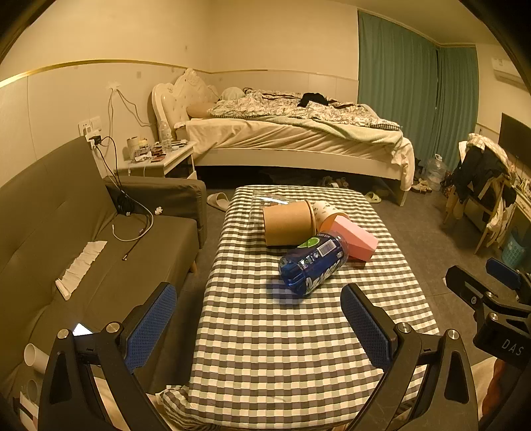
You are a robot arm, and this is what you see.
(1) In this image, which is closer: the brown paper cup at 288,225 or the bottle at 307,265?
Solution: The bottle
